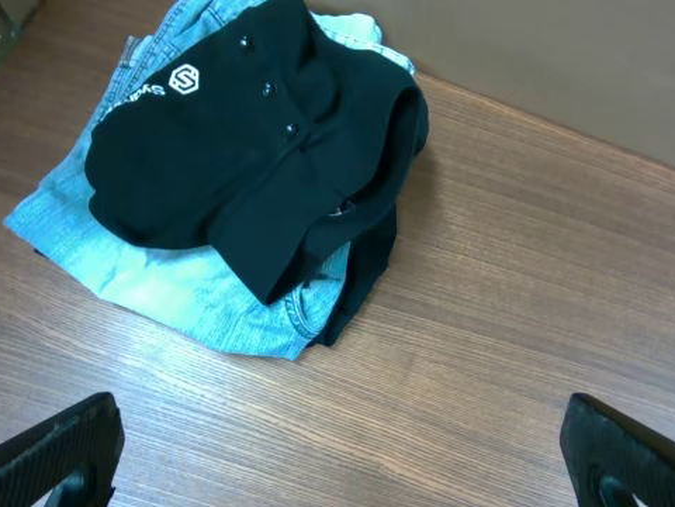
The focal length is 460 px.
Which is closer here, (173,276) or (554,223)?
(173,276)

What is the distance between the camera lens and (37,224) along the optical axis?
1.125ft

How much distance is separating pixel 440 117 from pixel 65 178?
0.347 meters

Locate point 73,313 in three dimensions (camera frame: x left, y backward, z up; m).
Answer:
(0.220, -0.383, -0.050)

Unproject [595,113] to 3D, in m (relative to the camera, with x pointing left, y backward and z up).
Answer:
(-0.255, -0.443, 0.138)

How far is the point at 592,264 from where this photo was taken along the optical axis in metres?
0.435

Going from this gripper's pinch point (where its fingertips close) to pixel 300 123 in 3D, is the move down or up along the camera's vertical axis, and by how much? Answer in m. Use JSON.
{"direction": "up", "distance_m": 0.132}

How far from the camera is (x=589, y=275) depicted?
0.432 metres

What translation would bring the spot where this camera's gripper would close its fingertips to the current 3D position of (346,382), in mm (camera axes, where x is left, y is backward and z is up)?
(-7, -290, -75)

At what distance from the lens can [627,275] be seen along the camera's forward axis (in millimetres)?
434

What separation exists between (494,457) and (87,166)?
0.393 meters

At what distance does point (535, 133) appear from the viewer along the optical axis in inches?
18.59

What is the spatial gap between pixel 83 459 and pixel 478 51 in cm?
45.0

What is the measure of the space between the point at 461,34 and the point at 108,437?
17.09 inches

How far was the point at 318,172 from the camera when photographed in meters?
0.333

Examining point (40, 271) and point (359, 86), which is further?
point (40, 271)

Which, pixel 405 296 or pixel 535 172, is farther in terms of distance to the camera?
pixel 535 172

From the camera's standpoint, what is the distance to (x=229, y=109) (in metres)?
0.351

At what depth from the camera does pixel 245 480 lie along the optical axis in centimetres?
35.7

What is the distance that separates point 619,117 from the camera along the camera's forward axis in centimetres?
43.8

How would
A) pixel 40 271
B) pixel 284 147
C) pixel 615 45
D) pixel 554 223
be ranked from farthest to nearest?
pixel 554 223, pixel 40 271, pixel 615 45, pixel 284 147

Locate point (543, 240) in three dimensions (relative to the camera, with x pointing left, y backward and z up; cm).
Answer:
(-20.0, -43.8, 1.3)

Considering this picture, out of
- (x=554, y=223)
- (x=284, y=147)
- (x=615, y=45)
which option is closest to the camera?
(x=284, y=147)

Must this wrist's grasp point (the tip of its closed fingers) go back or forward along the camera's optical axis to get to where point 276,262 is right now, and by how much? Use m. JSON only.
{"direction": "forward", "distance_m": 0.225}

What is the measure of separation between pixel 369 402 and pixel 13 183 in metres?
0.370

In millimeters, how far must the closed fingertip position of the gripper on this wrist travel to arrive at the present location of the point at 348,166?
256

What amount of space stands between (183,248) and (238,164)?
0.075 m
